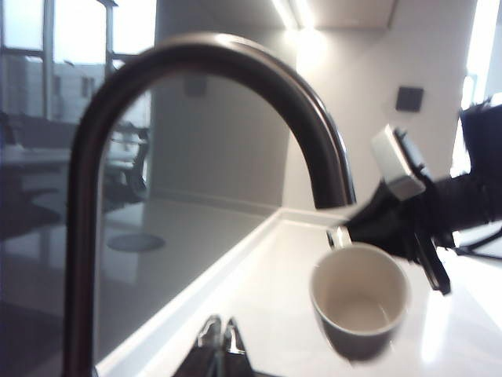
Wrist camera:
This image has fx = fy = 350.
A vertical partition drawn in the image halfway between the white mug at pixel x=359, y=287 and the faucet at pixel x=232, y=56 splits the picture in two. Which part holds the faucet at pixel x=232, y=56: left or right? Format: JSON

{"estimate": "left"}

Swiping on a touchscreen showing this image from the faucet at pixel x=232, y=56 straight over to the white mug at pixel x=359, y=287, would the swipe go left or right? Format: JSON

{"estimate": "right"}

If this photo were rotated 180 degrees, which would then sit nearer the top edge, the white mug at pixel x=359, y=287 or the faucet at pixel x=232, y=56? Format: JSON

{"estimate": "the white mug"}

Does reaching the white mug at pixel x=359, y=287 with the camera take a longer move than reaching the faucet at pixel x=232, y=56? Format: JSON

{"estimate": "yes"}

